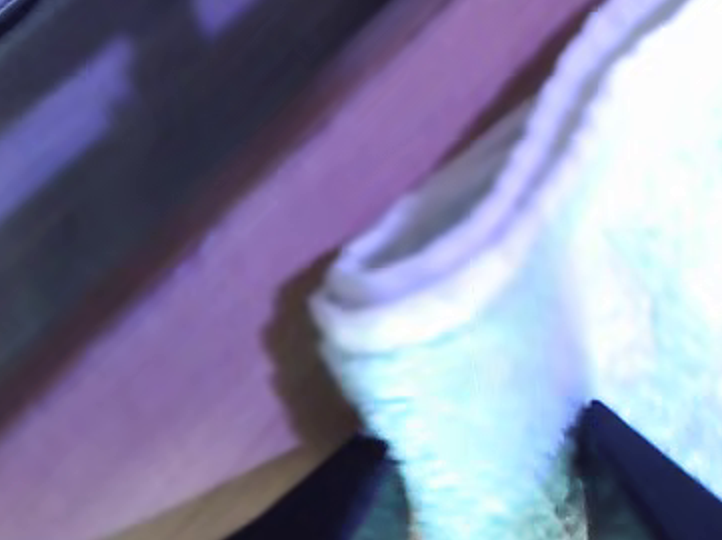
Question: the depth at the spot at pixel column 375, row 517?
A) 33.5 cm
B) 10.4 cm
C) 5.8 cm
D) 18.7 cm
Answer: B)

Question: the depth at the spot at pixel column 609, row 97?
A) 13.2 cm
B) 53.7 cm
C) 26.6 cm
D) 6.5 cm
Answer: A)

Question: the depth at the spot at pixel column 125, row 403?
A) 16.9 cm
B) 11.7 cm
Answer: B)

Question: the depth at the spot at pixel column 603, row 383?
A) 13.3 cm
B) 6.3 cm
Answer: A)

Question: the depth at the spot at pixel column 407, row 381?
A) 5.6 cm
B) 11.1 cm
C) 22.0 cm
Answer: B)

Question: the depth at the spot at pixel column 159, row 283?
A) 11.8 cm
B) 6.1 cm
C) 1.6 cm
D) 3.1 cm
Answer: A)

